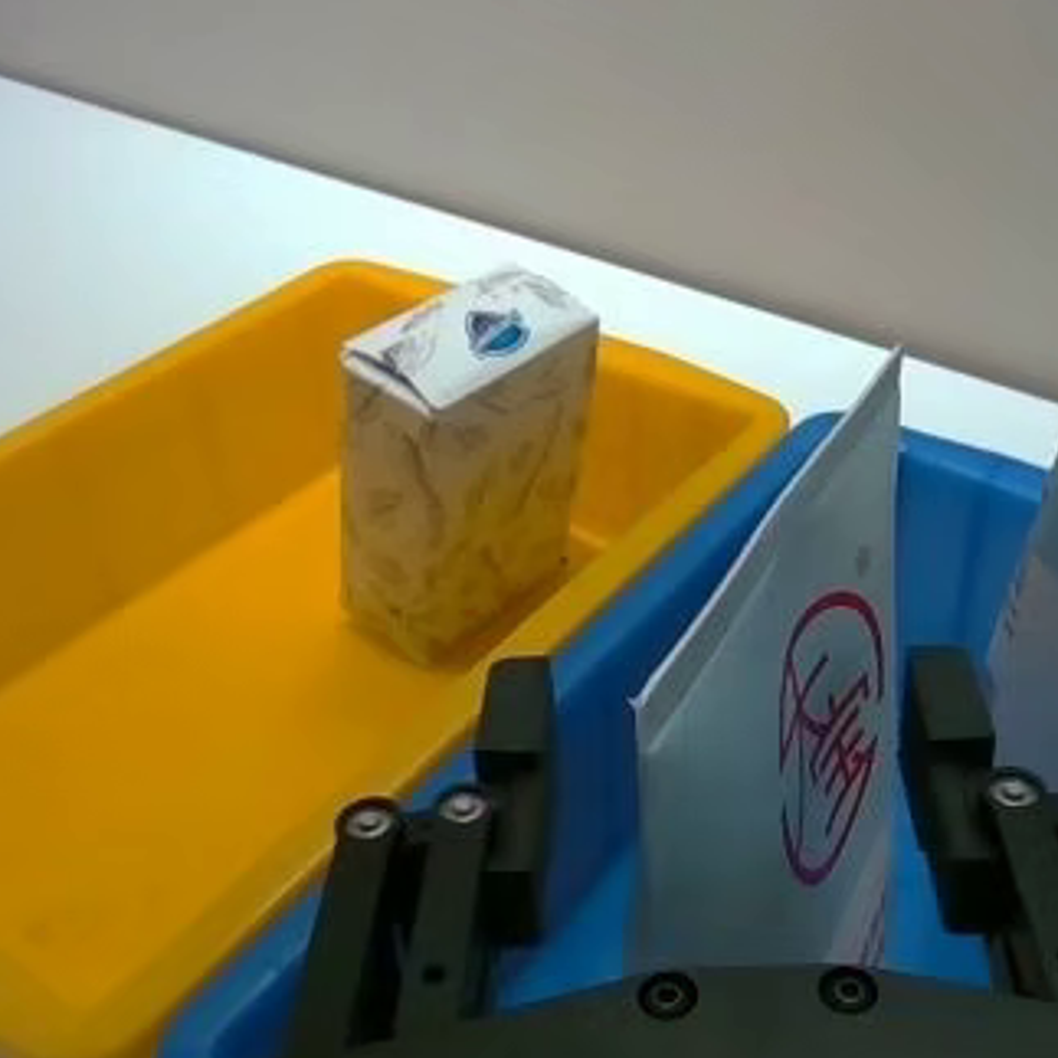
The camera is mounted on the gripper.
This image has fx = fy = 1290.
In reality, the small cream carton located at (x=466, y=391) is 6.2 centimeters wide.
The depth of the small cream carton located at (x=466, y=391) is 29.1 centimeters.
